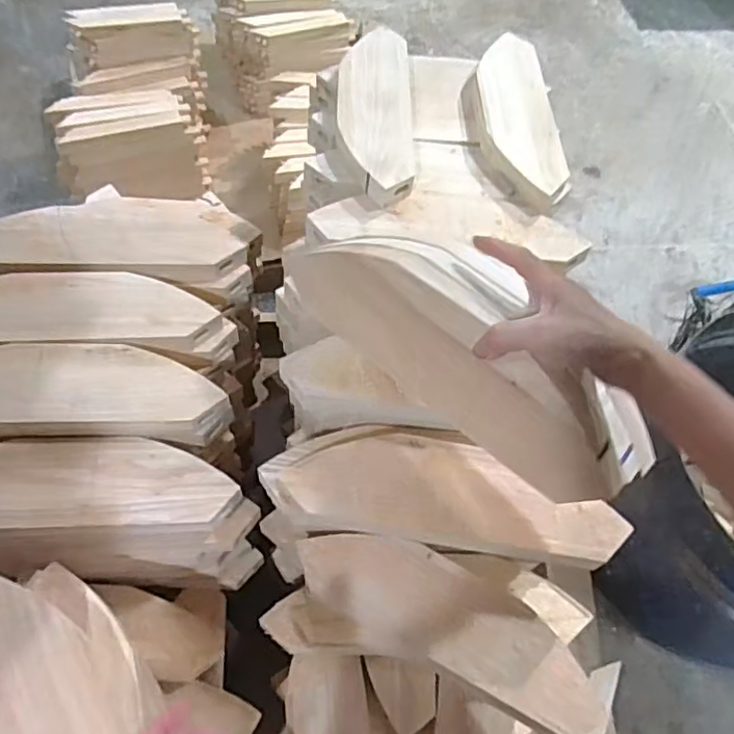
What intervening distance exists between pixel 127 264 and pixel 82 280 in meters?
0.05

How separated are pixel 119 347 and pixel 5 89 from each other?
5.495 feet

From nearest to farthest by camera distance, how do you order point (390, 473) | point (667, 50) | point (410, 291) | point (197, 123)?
1. point (410, 291)
2. point (390, 473)
3. point (197, 123)
4. point (667, 50)

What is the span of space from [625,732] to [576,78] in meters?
1.91

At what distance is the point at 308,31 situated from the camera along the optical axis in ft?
5.15

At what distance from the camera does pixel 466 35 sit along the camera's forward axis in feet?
7.25

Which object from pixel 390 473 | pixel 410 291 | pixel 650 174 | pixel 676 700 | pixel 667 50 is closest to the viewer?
pixel 410 291

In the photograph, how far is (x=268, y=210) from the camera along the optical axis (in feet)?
4.94

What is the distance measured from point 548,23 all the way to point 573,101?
0.40 m

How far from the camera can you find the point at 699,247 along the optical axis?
1.66 metres

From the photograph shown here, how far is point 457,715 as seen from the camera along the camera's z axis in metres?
0.72

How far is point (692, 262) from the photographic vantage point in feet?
5.41

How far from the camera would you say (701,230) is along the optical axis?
1.70 metres

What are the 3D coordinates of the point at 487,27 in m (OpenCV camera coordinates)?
(0.428, -1.211, 2.199)

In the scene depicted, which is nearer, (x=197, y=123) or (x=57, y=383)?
(x=57, y=383)

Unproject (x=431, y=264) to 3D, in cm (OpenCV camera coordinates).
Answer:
(5.3, -8.3, 49.9)

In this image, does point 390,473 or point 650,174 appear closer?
point 390,473

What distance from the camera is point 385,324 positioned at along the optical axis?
535 mm

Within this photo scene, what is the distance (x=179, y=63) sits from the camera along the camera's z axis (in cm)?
154.4

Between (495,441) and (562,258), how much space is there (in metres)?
0.32

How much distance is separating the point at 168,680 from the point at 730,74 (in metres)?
2.43

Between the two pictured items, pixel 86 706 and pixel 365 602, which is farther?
pixel 365 602

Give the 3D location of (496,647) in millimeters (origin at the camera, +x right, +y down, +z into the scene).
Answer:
(127, 274, 603)
